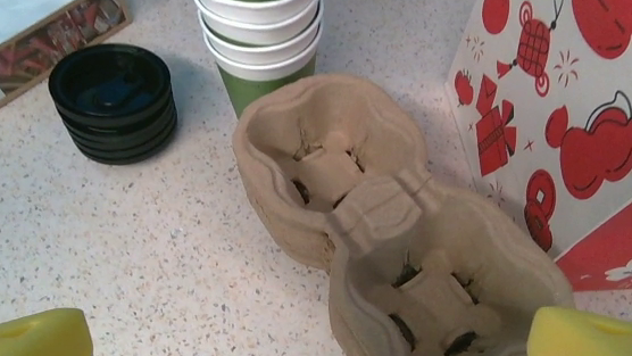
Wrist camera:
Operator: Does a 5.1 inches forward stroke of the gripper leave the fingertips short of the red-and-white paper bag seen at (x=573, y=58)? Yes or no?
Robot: Yes
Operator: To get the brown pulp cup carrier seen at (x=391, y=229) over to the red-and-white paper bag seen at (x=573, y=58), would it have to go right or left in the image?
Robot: Right
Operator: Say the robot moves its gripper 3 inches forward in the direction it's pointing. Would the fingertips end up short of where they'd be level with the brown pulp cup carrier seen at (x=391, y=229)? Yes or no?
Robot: Yes
